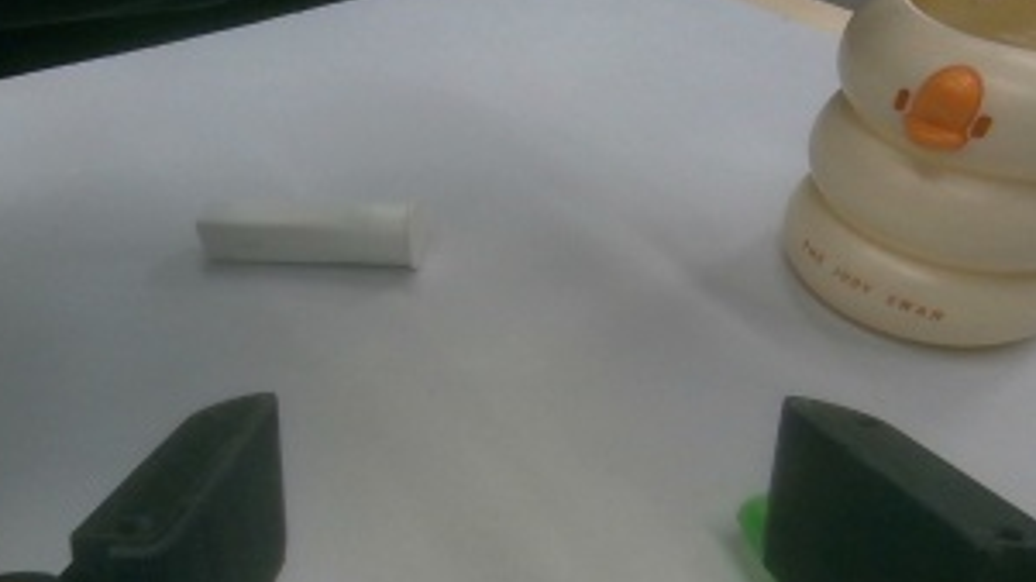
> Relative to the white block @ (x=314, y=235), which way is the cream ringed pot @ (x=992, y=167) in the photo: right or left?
right
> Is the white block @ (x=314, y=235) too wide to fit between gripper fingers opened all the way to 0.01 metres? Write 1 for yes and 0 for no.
1
